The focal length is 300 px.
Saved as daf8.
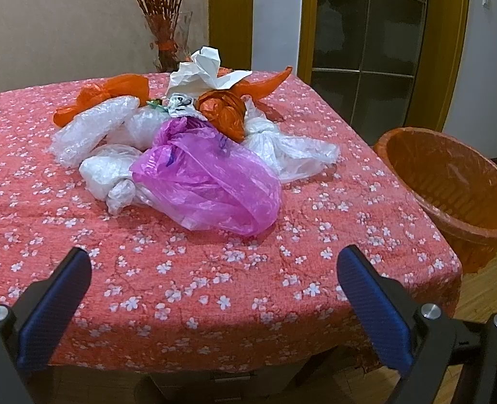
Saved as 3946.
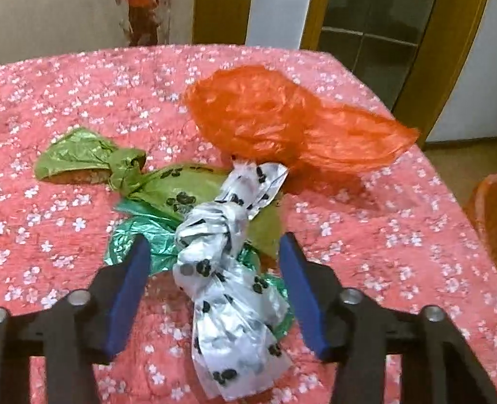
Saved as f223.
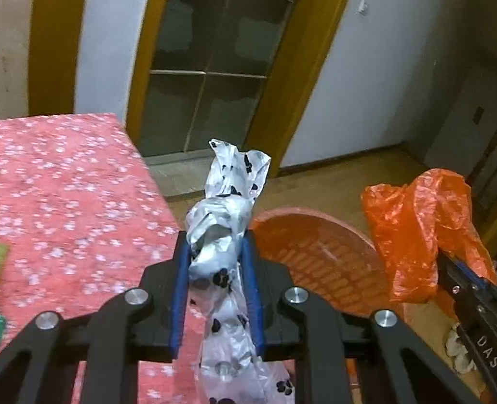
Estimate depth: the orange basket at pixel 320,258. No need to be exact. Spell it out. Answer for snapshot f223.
Fifty-one centimetres

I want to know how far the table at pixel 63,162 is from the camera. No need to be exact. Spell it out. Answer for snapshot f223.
Thirty-four centimetres

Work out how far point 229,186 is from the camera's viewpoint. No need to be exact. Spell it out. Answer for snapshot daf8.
Twenty-five centimetres

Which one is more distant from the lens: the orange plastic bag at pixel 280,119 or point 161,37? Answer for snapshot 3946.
Point 161,37

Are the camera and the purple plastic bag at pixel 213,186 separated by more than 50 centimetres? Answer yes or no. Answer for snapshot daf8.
No

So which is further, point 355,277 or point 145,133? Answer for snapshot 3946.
Point 145,133

